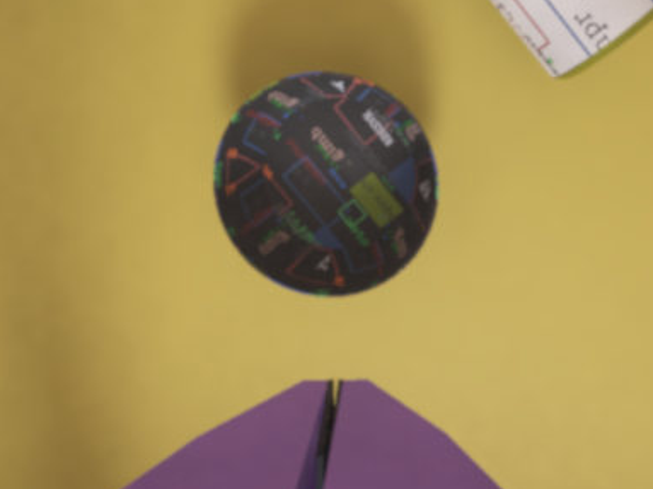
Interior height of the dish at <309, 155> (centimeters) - 4.7 cm
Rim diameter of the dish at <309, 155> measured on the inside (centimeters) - 12.2 cm
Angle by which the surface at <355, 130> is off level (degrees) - 0 degrees
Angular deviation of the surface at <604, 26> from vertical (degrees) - 74 degrees
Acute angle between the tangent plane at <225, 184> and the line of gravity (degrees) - 7 degrees
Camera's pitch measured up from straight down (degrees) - 19 degrees
